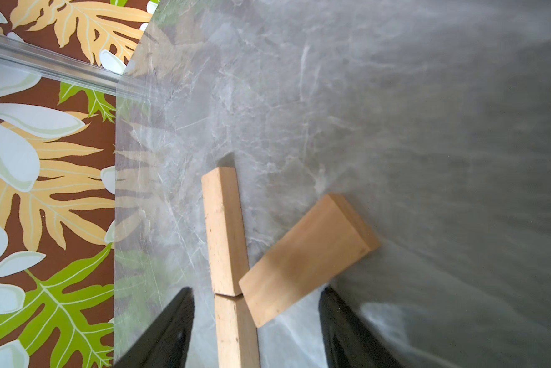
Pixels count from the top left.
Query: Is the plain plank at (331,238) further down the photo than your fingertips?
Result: No.
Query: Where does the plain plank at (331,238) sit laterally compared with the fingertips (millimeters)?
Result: 29 millimeters to the right, more or less.
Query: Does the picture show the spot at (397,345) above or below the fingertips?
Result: In the picture, the spot at (397,345) is below the fingertips.
